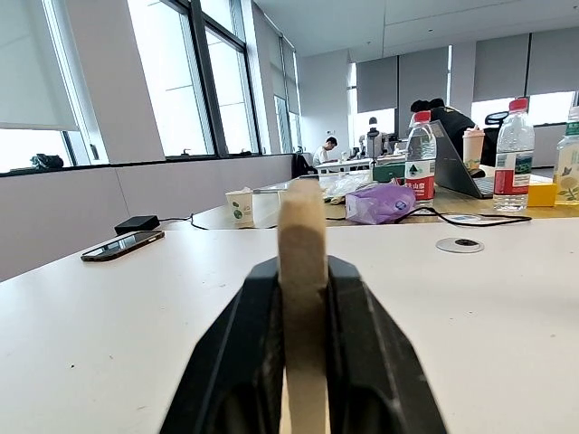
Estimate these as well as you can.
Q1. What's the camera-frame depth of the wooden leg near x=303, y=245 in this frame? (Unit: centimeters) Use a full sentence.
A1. The camera is separated from the wooden leg near x=303, y=245 by 6.9 cm.

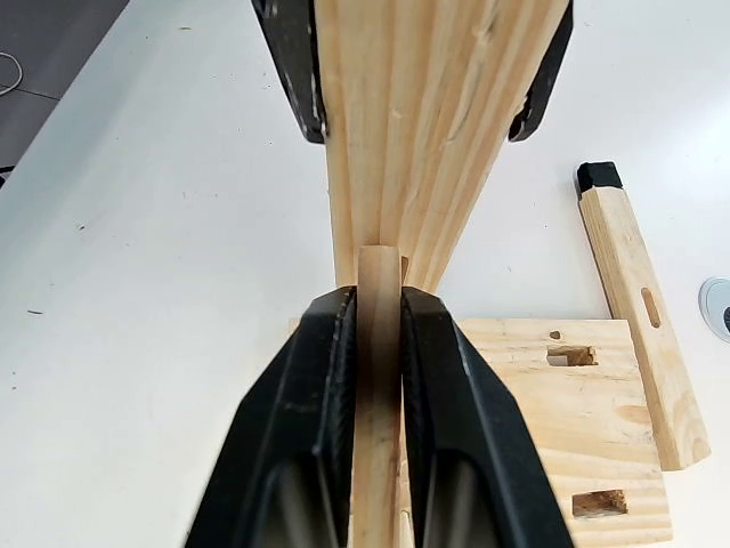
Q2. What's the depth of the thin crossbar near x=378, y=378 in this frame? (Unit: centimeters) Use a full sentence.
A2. The camera is separated from the thin crossbar near x=378, y=378 by 8.6 cm.

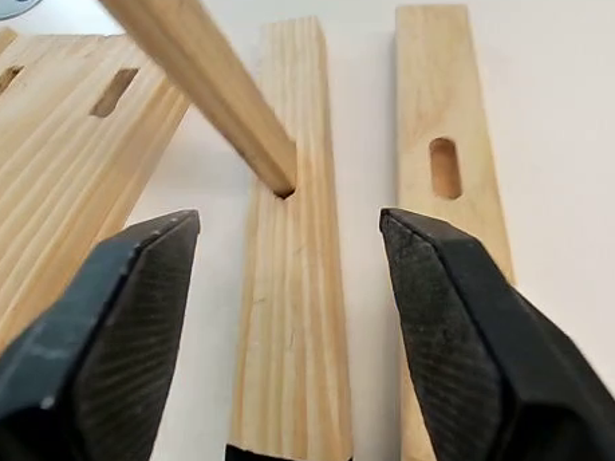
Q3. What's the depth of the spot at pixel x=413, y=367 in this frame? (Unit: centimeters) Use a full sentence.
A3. The camera is separated from the spot at pixel x=413, y=367 by 8.2 cm.

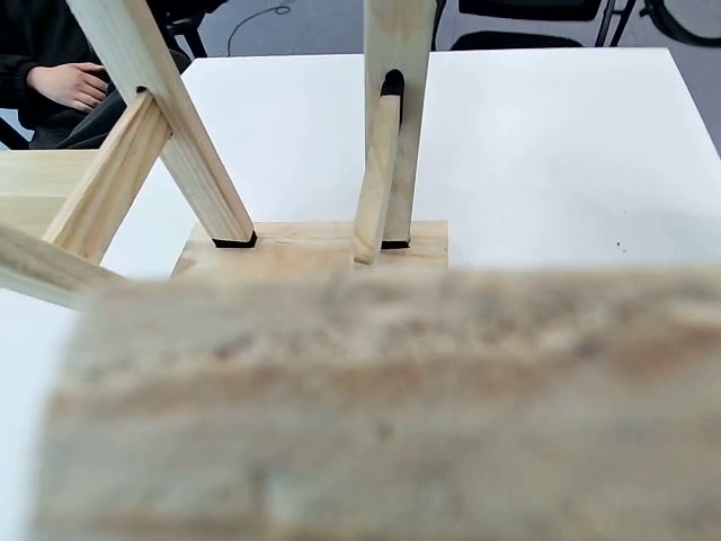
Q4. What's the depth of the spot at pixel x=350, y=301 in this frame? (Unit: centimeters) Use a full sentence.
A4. The camera is separated from the spot at pixel x=350, y=301 by 7.5 cm.

